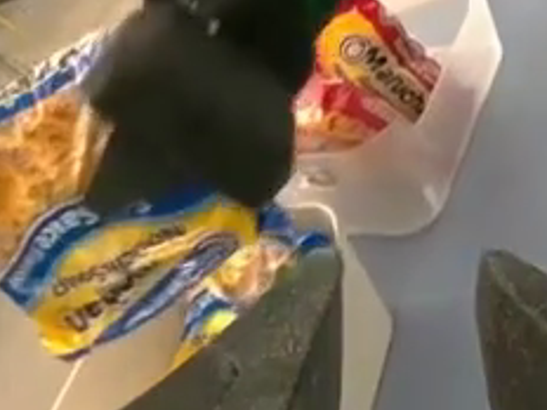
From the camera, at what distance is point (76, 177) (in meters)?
0.30

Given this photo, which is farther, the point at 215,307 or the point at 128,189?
the point at 215,307

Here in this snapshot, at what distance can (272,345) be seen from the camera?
0.08 m

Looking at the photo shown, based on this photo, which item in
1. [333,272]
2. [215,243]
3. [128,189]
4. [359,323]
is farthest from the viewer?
[359,323]

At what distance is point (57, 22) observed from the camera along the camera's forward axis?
13.279 ft

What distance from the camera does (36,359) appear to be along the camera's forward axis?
2.14 metres

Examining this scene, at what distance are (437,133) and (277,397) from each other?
398 mm

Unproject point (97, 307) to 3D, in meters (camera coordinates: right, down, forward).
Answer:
(-0.074, 0.043, 0.337)

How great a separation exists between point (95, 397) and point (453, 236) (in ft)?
0.71

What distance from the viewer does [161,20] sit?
205mm

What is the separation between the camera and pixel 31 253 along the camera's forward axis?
32.2cm

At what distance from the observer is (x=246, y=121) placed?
20.7 cm

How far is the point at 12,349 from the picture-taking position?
2.24 metres

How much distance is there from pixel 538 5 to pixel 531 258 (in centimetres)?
23.3

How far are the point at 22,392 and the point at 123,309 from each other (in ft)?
6.19

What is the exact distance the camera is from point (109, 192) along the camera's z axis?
0.30 metres

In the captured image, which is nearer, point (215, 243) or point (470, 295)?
point (215, 243)

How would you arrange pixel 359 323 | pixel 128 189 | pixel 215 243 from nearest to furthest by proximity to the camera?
1. pixel 128 189
2. pixel 215 243
3. pixel 359 323

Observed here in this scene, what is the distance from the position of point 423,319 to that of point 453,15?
24.5cm

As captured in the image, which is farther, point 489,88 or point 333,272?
point 489,88

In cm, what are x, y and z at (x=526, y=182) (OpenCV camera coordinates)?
(14.8, -1.3, 43.4)

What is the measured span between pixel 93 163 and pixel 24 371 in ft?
6.54

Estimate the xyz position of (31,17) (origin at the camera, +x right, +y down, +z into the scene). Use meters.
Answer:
(-1.357, -1.066, 4.382)
